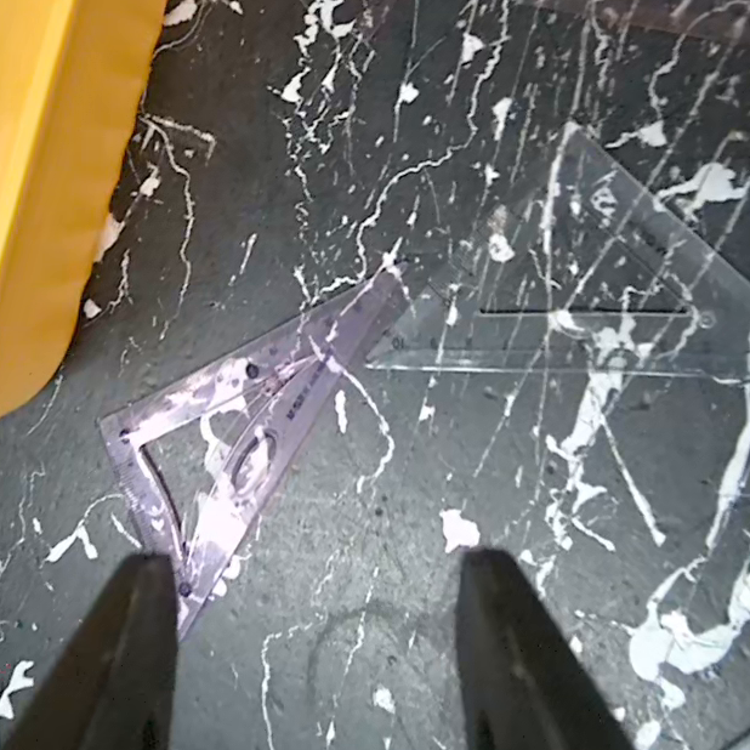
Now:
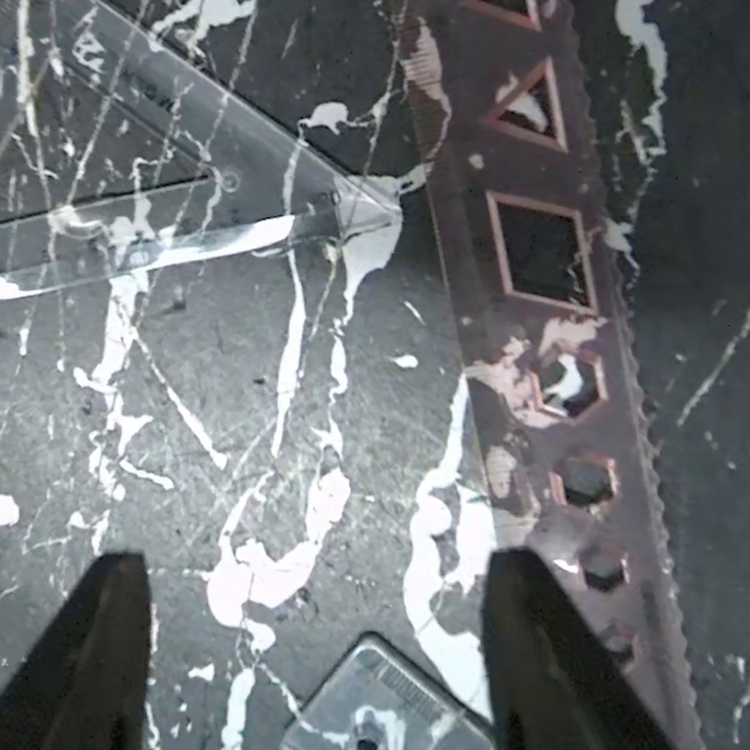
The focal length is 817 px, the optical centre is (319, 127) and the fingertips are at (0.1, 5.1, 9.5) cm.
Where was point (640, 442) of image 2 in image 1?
out of view
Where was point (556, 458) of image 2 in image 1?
out of view
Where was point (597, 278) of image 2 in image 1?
out of view
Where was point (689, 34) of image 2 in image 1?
out of view
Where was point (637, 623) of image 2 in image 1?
out of view
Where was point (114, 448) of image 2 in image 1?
[569, 506]
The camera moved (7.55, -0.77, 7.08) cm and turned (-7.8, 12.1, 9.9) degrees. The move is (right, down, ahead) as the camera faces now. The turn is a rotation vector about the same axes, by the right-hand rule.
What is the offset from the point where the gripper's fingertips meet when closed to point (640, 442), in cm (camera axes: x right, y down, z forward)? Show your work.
Same point in image 1: out of view, so can't triangulate
Estimated depth ≈ 15.4 cm
Right of the camera ≈ 6.1 cm
Down from the camera ≈ 5.5 cm
Offset = (right, down, depth) - fingertips = (6.1, 5.5, 15.4) - (0.1, 5.1, 9.5) = (6.0, 0.4, 5.9) cm
Between the fingers? no
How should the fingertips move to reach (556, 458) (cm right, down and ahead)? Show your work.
Same point in image 1: out of view, so can't triangulate
Estimated depth ≈ 15.7 cm
Right of the camera ≈ 4.6 cm
Down from the camera ≈ 5.9 cm
Offset = (right, down, depth) - fingertips = (4.6, 5.9, 15.7) - (0.1, 5.1, 9.5) = (4.5, 0.8, 6.2) cm
Between the fingers? no
